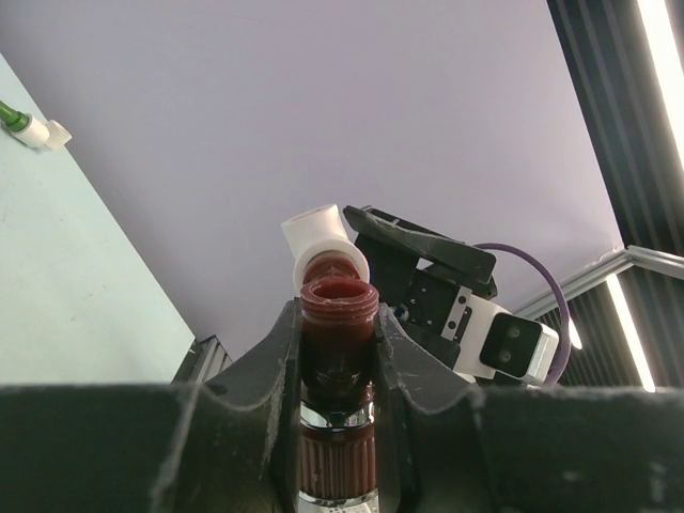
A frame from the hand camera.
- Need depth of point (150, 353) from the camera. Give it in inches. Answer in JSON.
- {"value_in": 24.5}
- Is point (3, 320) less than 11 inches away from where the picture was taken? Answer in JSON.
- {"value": false}
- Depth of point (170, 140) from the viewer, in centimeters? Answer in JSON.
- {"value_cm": 78.4}
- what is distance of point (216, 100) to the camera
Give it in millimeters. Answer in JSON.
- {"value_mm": 779}
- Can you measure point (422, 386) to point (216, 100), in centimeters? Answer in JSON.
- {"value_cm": 81.5}
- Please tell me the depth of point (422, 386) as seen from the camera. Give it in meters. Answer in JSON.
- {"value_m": 0.075}
